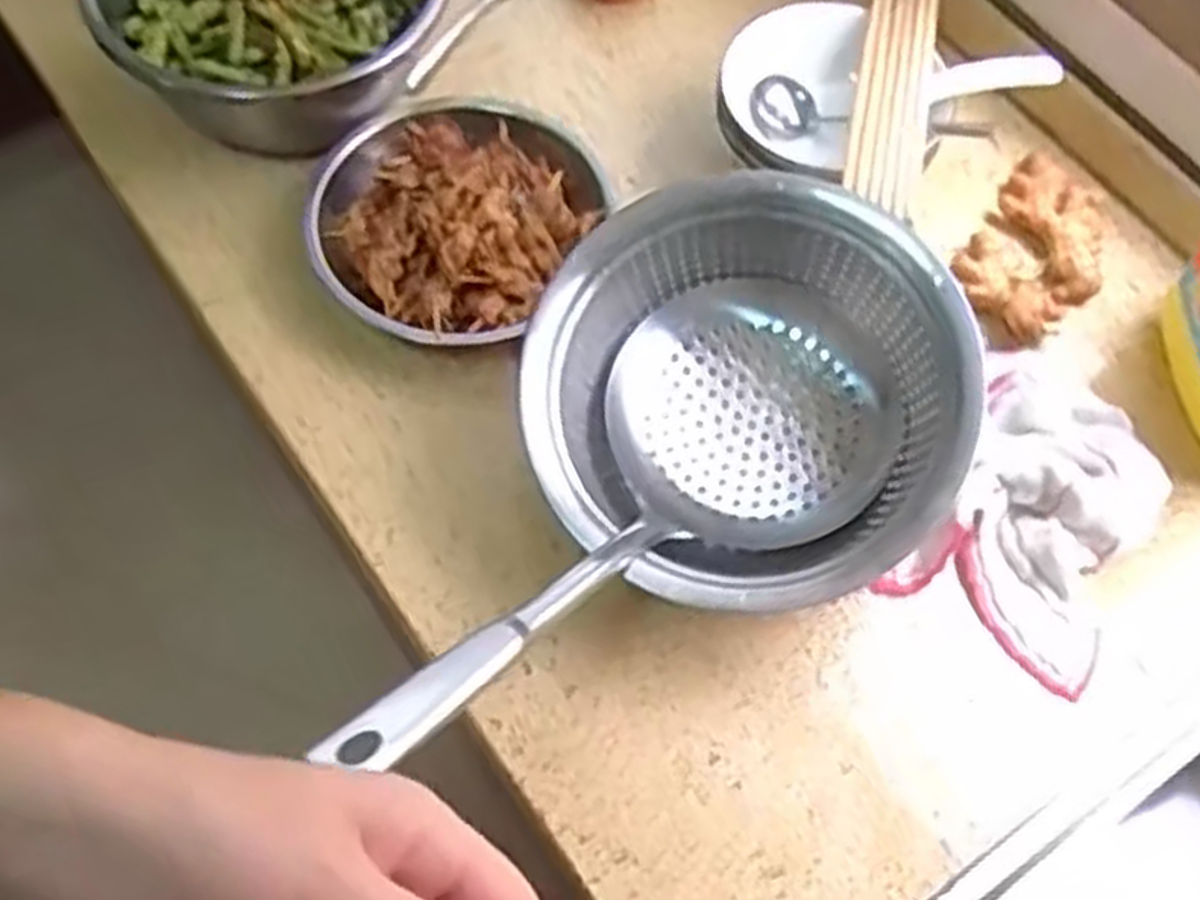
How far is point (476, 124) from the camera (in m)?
0.716
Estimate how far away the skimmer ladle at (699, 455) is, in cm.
59.8
